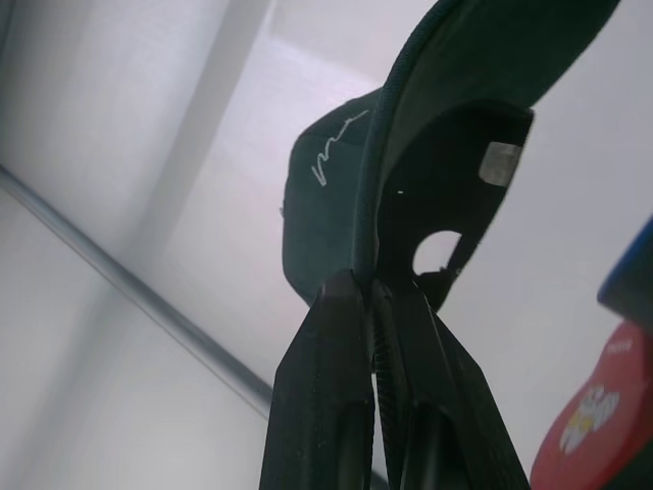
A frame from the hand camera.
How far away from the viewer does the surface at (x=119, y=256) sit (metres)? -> 0.980 m.
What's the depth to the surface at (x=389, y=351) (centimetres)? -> 7.4 cm.
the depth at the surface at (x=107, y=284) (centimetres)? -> 99.3 cm.
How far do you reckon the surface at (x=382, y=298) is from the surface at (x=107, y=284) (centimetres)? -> 107.0 cm.
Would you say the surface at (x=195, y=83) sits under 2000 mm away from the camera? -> Yep.
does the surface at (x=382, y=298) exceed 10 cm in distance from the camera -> Nope.
